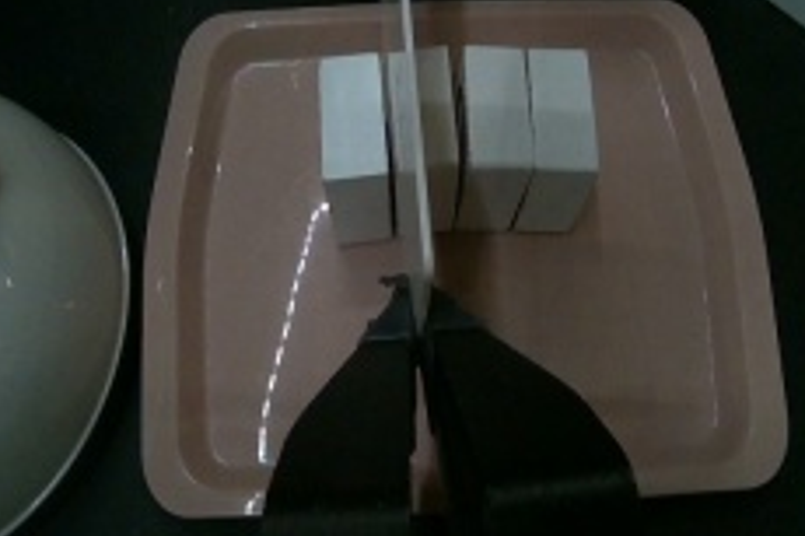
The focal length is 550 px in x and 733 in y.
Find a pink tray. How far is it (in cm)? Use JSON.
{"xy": [694, 303], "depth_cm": 19.7}
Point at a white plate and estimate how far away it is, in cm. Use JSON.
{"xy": [12, 338], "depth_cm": 15.5}
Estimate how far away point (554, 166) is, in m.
0.17
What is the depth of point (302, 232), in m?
0.20
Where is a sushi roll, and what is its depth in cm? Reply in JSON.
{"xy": [519, 134], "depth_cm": 17.1}
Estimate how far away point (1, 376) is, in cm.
15.4
